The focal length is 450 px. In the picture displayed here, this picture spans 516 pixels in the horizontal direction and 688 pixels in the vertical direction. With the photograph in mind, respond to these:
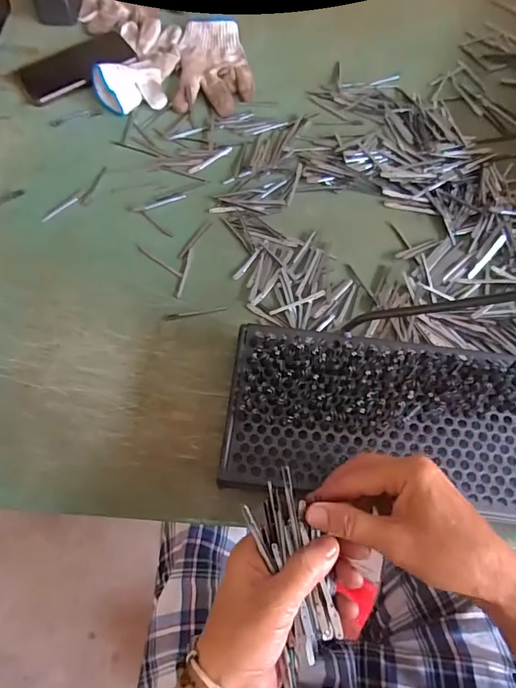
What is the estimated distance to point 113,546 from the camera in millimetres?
924

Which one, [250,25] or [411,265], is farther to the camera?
[250,25]

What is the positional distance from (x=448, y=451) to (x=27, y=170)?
59.0 cm

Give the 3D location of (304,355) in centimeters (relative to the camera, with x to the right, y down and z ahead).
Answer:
(4.2, 1.0, 40.5)

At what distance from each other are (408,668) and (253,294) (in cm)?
39.8

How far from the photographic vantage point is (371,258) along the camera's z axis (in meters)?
0.539

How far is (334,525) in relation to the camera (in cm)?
29.8

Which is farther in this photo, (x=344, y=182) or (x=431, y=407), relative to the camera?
(x=344, y=182)

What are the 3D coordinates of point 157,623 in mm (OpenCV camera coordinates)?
(-98, 272, 437)

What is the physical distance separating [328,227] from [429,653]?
1.508 ft

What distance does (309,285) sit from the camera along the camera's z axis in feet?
1.680

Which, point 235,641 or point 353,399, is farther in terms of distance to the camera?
point 353,399

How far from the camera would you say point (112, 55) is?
2.105 feet

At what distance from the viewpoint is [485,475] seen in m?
0.374

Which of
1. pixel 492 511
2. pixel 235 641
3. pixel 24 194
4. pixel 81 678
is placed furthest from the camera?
pixel 81 678

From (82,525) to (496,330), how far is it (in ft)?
2.767

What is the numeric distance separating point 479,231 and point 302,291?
235mm

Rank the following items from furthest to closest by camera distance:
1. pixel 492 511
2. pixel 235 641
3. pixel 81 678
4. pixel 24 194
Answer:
pixel 81 678 → pixel 24 194 → pixel 492 511 → pixel 235 641

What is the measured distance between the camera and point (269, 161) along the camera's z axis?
59.1 centimetres

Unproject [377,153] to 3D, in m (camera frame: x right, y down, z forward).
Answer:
(0.158, -0.254, 0.596)

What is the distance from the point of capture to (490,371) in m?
0.398

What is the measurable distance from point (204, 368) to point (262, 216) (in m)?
0.207

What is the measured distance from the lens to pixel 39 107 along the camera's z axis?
24.59 inches
